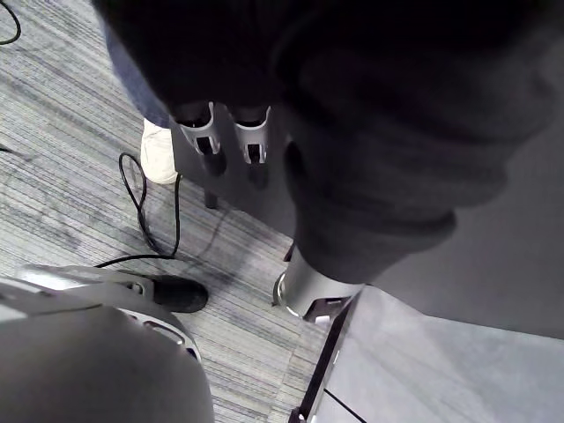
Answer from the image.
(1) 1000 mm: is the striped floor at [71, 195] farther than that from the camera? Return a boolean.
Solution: False
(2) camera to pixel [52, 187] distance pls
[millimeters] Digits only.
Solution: 522
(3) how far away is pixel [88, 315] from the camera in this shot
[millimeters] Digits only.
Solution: 158
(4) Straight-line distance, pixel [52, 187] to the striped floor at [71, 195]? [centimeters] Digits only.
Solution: 3.7
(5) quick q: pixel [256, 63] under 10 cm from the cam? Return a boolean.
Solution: True
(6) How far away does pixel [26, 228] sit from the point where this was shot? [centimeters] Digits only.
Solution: 50.6
